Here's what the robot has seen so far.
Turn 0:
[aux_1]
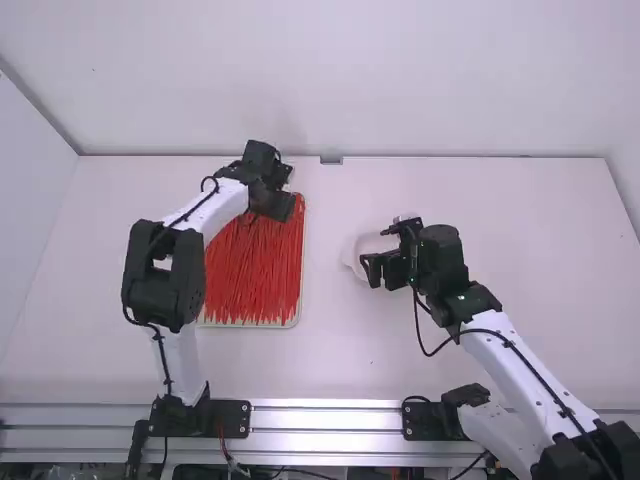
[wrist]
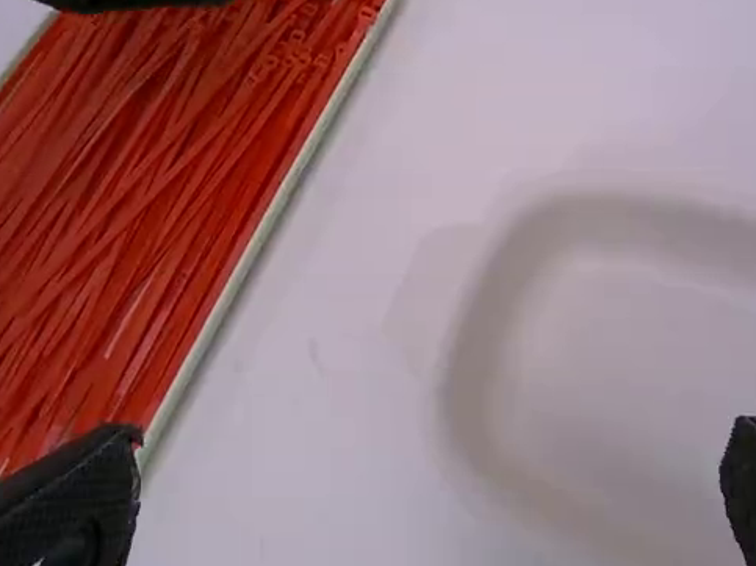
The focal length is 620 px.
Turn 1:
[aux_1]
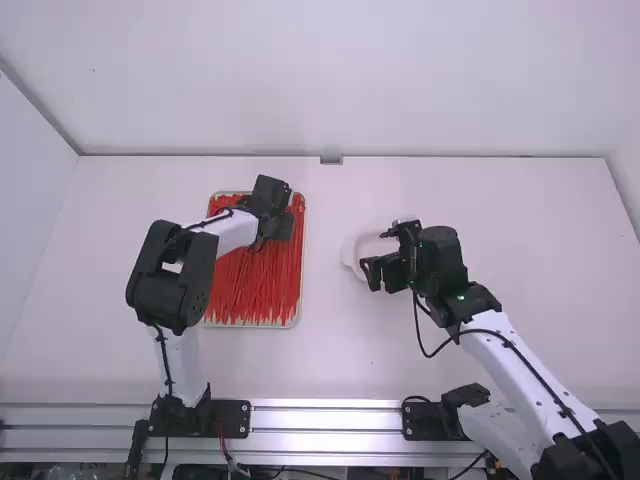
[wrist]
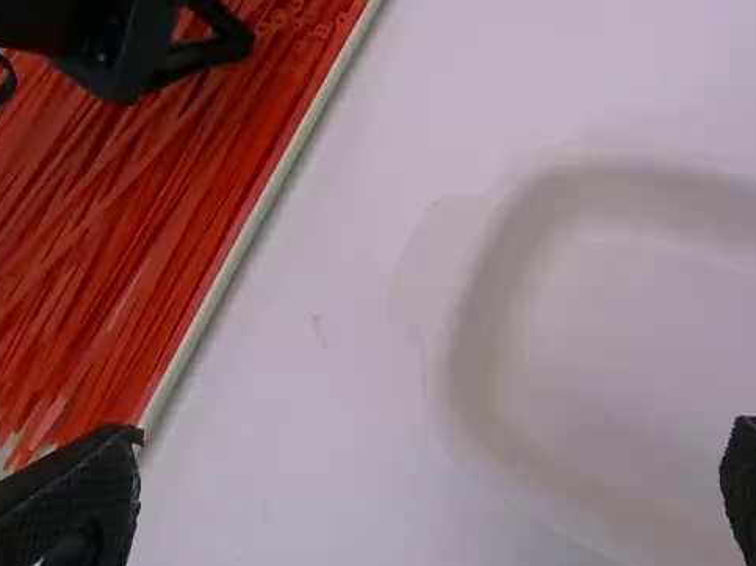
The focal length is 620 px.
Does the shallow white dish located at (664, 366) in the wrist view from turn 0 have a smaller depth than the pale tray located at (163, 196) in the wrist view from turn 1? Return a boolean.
True
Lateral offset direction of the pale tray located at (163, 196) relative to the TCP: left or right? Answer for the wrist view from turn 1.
Left.
